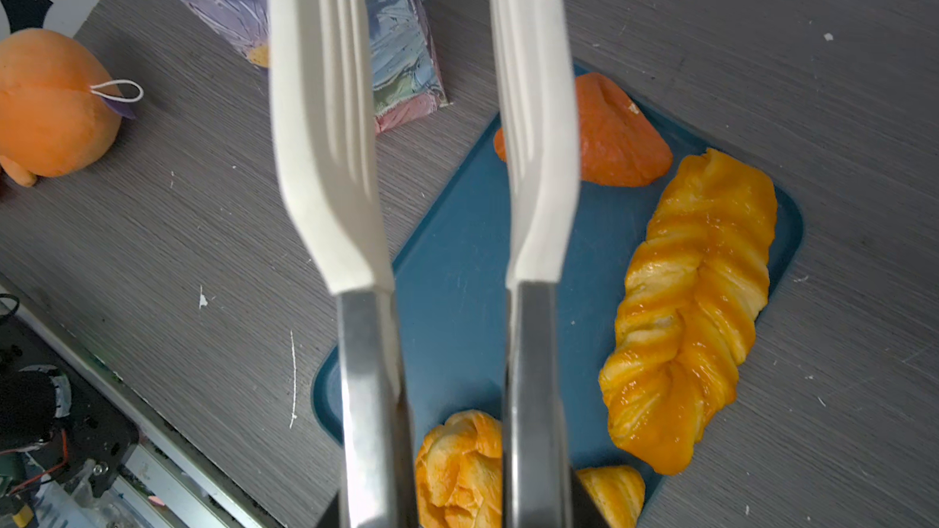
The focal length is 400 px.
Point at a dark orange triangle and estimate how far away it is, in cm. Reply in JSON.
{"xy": [614, 138], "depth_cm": 31.7}
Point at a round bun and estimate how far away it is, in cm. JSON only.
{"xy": [460, 475], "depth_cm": 28.5}
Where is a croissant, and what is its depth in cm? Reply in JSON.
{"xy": [608, 493], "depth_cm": 28.4}
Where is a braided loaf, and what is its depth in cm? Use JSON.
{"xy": [688, 315], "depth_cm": 30.2}
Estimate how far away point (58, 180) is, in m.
0.43
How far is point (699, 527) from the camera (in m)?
0.30
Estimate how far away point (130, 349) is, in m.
0.39
